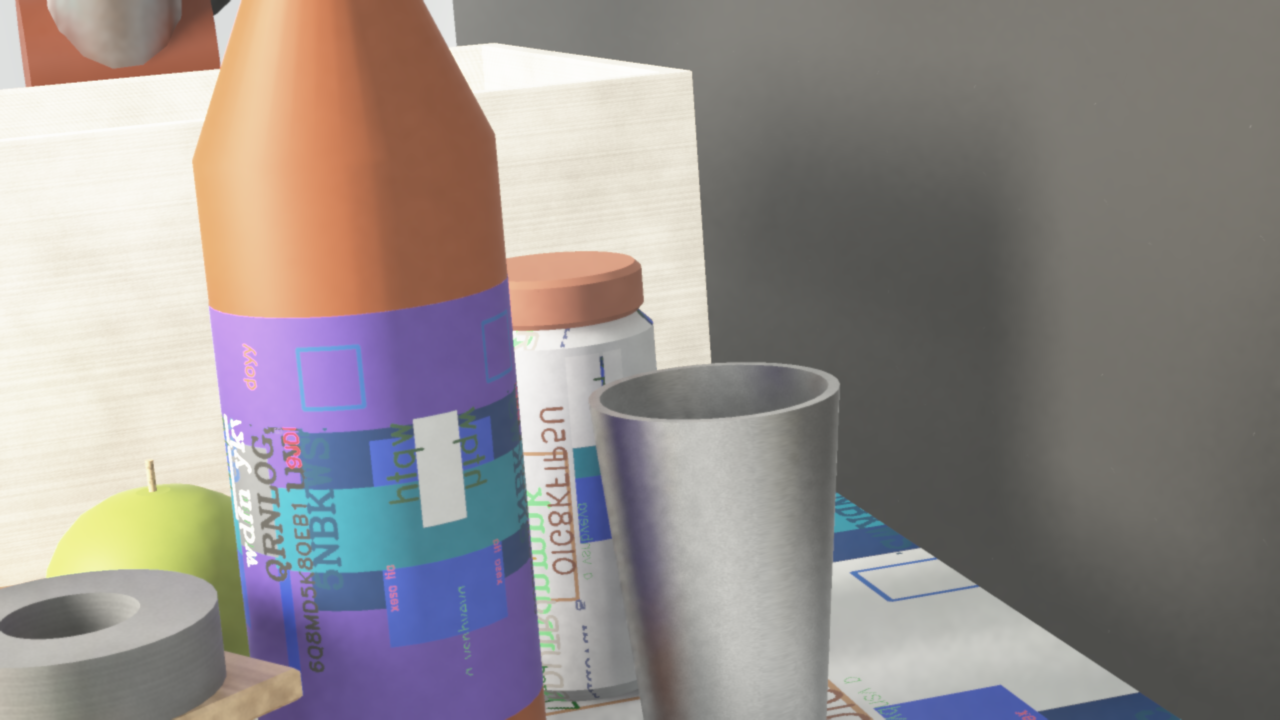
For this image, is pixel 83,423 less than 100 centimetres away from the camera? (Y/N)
Y.
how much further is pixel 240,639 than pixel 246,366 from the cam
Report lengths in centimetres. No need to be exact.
Around 14 centimetres.
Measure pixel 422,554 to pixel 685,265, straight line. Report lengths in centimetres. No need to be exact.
Around 38 centimetres.
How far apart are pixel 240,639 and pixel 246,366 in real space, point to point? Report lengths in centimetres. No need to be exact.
Around 17 centimetres.
